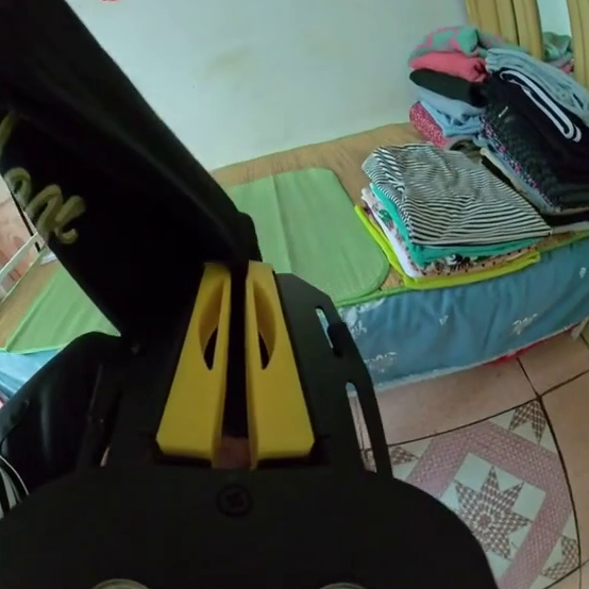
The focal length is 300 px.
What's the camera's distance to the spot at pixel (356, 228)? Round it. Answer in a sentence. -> From the lens, the spot at pixel (356, 228) is about 116 centimeters away.
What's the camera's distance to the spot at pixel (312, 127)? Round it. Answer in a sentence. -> From the lens, the spot at pixel (312, 127) is about 193 centimeters away.
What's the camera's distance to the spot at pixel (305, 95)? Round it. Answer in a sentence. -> From the lens, the spot at pixel (305, 95) is about 178 centimeters away.
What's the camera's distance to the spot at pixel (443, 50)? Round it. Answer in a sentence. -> From the lens, the spot at pixel (443, 50) is about 122 centimeters away.
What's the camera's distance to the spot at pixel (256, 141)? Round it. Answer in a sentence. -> From the lens, the spot at pixel (256, 141) is about 196 centimeters away.
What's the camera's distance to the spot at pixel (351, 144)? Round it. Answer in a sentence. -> From the lens, the spot at pixel (351, 144) is about 182 centimeters away.
